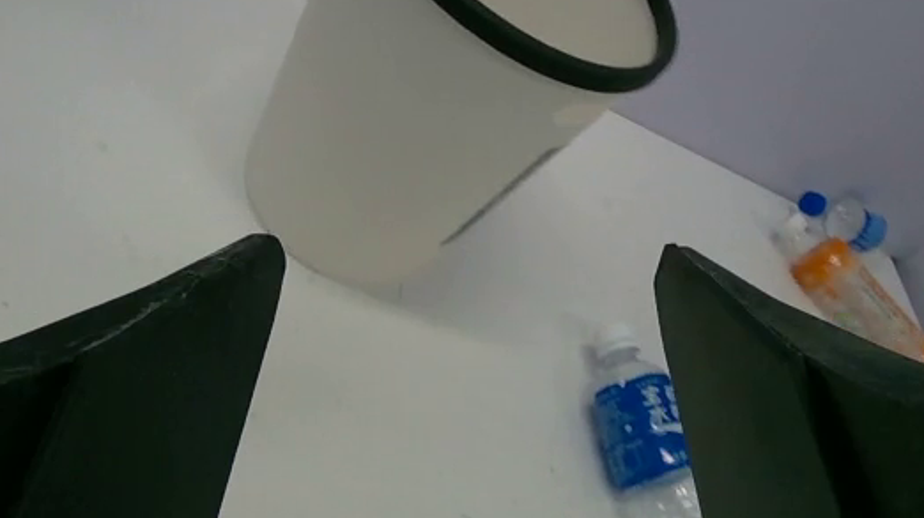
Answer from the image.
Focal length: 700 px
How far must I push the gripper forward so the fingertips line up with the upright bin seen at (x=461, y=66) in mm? 155
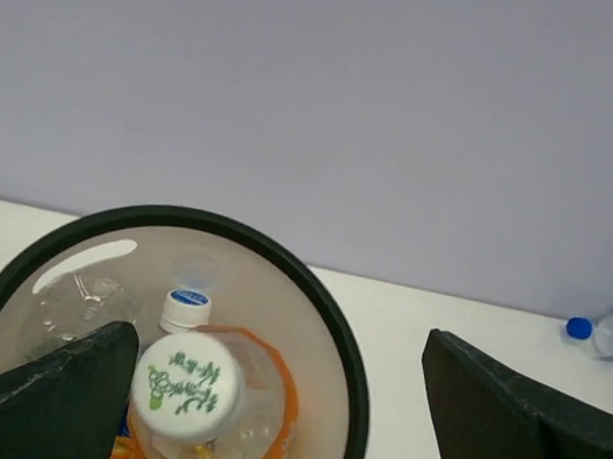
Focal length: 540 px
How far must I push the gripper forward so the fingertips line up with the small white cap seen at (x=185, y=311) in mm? 118
